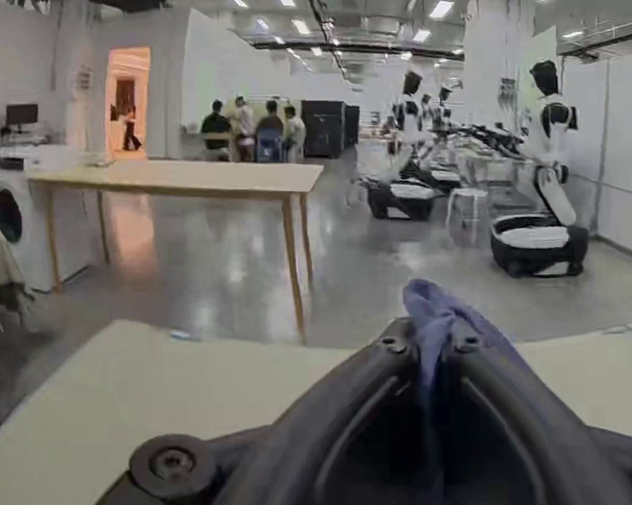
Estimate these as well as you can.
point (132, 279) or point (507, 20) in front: point (132, 279)
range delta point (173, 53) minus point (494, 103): 1.00m
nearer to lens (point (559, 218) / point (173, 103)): point (559, 218)
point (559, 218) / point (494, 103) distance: 3.58m
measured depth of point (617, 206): 2.30m
